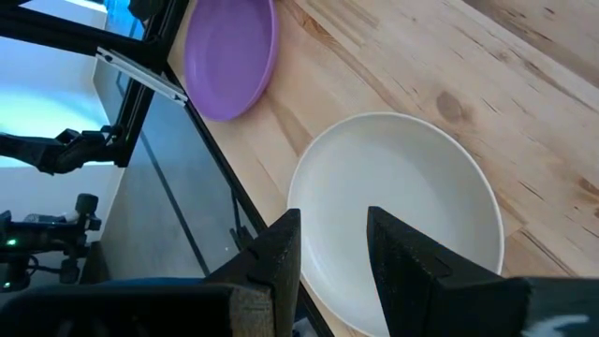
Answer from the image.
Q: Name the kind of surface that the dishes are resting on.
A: They are resting on a light wooden tabletop with visible grain and knots.
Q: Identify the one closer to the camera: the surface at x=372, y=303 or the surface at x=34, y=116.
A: the surface at x=372, y=303
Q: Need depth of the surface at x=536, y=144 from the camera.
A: 21.5 cm
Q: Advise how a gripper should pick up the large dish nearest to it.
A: Grasp it gently by the rim and keep it level while lifting.
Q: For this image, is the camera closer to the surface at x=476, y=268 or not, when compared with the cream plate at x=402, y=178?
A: yep
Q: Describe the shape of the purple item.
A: It looks rounded, with a curved edge.
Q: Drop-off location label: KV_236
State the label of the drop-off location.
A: The drop-off location is labelled KV_236.
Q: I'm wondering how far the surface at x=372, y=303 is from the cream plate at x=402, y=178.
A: 12.3 cm
